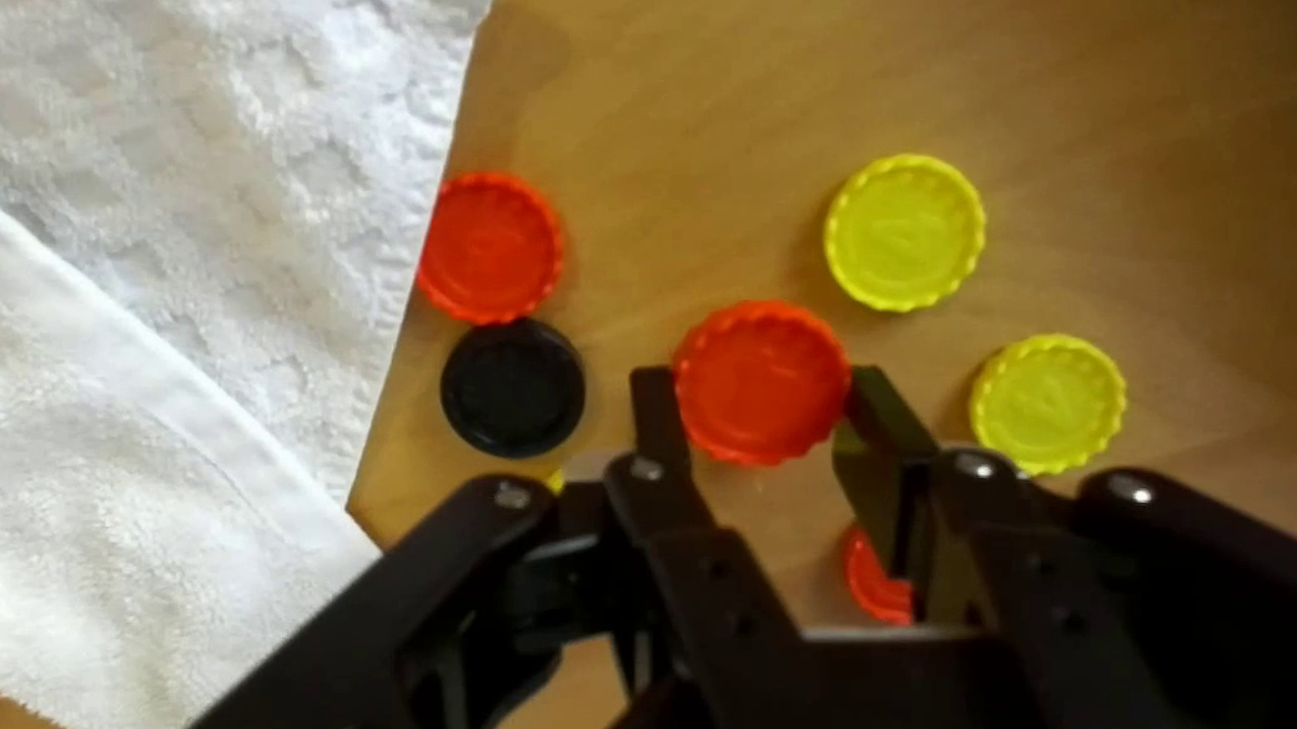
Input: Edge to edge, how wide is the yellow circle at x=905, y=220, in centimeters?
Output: ~3.2 cm
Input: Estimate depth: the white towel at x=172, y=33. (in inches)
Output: ~6.0 in
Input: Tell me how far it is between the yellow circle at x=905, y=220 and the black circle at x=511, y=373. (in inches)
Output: ~3.5 in
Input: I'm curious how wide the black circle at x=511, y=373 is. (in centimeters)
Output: ~3.1 cm
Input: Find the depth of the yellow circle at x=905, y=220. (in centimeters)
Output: ~18.6 cm
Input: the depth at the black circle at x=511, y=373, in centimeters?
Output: ~19.7 cm
